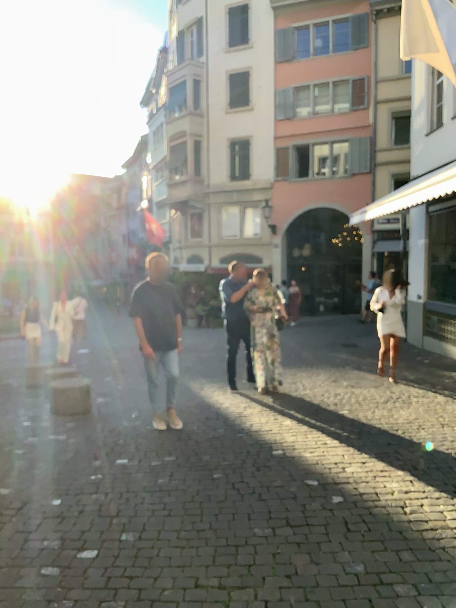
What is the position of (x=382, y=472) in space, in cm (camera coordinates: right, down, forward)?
(115, 130, 381)

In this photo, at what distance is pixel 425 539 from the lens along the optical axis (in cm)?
280

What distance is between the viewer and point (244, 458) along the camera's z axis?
4.23 metres

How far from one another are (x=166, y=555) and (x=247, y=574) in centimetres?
46

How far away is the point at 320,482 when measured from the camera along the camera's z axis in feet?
12.0

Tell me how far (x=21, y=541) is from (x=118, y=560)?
24.9 inches

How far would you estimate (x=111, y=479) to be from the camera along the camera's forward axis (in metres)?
3.82

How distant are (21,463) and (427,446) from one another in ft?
11.1

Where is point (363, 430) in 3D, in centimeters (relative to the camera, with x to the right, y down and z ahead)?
(131, 127, 493)

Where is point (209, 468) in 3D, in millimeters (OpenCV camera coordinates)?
(-142, 1341, 4039)

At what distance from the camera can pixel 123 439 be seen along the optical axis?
15.8 ft

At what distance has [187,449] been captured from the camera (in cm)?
452

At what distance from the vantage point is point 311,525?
3000mm

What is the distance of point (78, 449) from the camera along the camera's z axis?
14.8ft

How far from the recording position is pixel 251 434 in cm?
490
